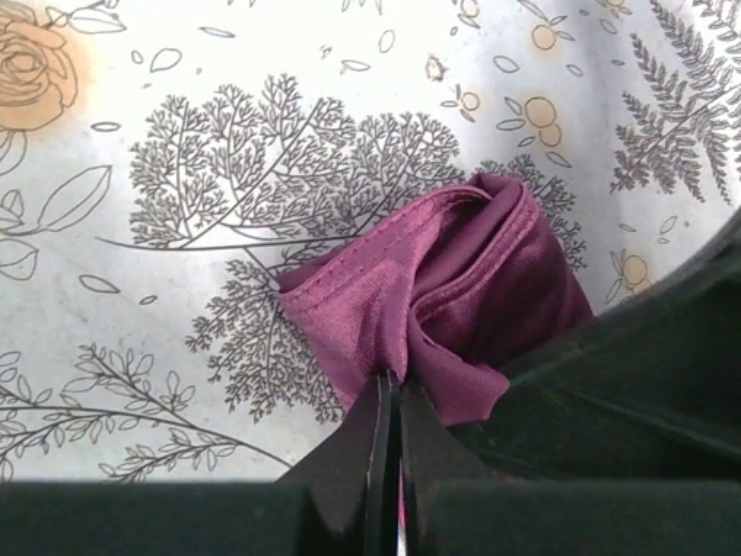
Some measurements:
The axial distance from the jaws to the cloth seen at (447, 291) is 1.7 cm.
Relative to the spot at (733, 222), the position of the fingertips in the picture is lower.
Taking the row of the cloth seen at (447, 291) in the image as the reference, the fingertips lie below it.
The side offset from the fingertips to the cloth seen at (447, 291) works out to 1.2 cm right.
